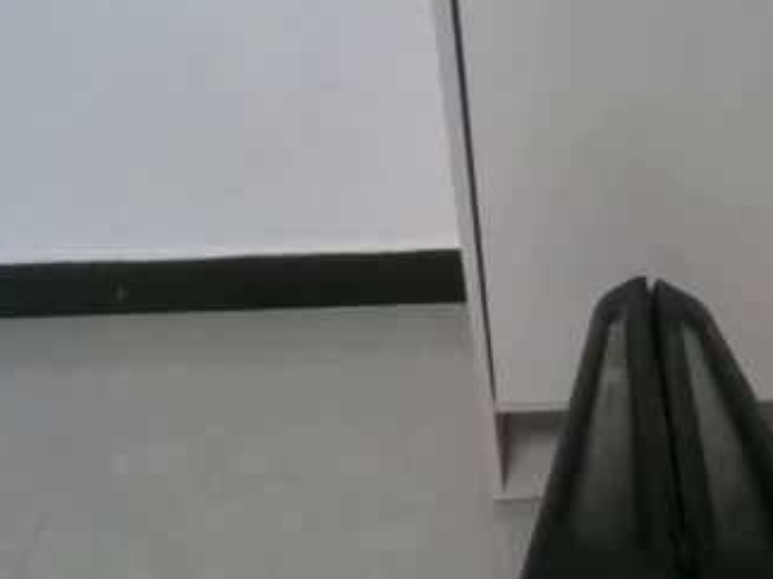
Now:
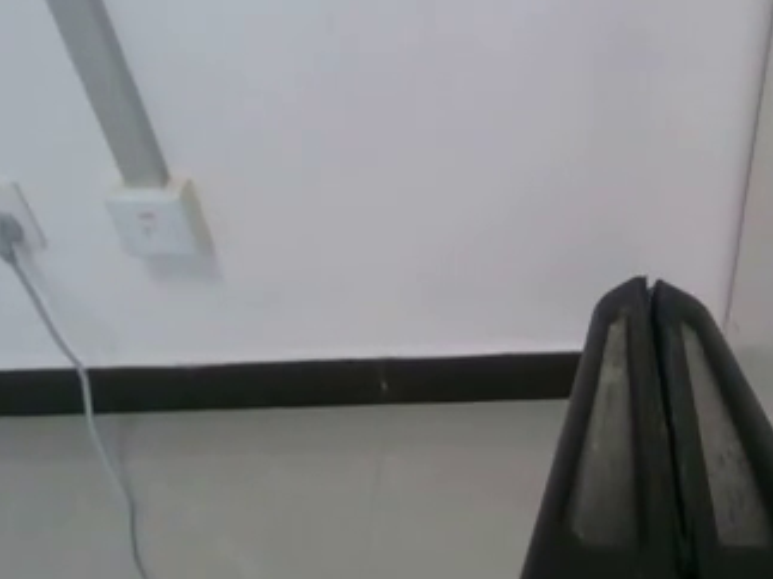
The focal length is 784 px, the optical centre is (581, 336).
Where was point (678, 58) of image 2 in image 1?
out of view
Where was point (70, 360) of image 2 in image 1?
out of view
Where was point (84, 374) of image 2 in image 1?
out of view
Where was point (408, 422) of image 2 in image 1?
[141, 333]
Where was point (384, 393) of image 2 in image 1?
[112, 302]
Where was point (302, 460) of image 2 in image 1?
[18, 374]
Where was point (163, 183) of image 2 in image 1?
out of view
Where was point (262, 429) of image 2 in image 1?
out of view
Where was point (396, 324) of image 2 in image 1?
[104, 223]
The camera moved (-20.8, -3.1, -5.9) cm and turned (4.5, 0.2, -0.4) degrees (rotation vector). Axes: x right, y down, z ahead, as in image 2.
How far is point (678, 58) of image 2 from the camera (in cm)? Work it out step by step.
Match in image 1: out of view, so can't triangulate
Depth ≈ 53.1 cm
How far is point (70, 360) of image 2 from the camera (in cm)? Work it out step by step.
Match in image 1: out of view, so can't triangulate
Depth ≈ 64.4 cm
